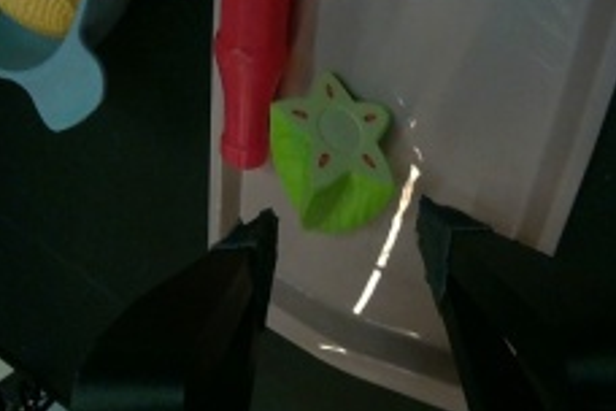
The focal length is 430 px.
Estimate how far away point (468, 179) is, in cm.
17.0
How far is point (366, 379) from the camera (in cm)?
21.7
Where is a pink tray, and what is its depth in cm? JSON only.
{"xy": [517, 74], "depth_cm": 15.3}
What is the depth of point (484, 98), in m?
0.159
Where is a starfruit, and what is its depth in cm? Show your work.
Location: (339, 150)
Opposite edges: (271, 157), (381, 149)
Size in the image = sqrt((381 - 271)^2 + (157 - 149)^2) = 110 px
True size ≈ 4.2 cm
Depth = focal length * true size / size in the image = 430 * 4.2 / 110 = 16.4 cm
